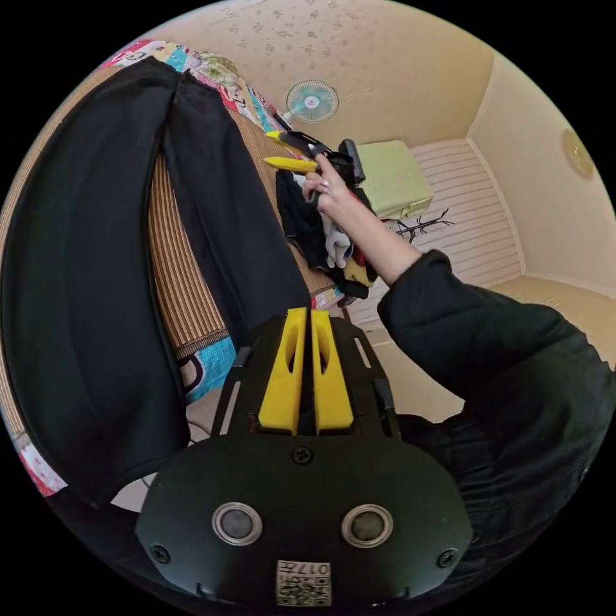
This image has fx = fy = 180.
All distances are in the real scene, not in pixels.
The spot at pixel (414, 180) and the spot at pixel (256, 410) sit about 2.44 m from each other.
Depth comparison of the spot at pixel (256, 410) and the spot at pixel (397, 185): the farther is the spot at pixel (397, 185).
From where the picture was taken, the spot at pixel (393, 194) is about 1.60 m away.
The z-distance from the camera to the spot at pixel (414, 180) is 1.51 m.
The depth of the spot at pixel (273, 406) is 0.07 m.
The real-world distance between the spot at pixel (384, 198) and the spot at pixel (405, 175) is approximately 0.42 m.
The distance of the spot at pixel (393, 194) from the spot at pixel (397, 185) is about 0.13 m.
